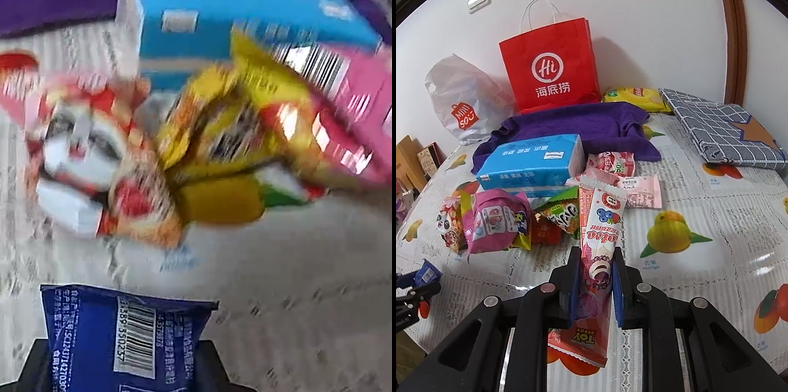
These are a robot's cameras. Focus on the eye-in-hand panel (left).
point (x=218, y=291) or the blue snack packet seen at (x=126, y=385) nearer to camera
Should be the blue snack packet seen at (x=126, y=385).
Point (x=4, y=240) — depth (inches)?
Roughly 6.3 inches from the viewpoint.
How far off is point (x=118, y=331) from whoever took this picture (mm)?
Depth: 106 millimetres.
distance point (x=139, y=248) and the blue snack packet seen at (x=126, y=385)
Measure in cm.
approx 7.9 centimetres
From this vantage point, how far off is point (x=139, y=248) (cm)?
17.0 centimetres.
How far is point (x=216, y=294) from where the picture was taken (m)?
Approximately 0.165 metres.
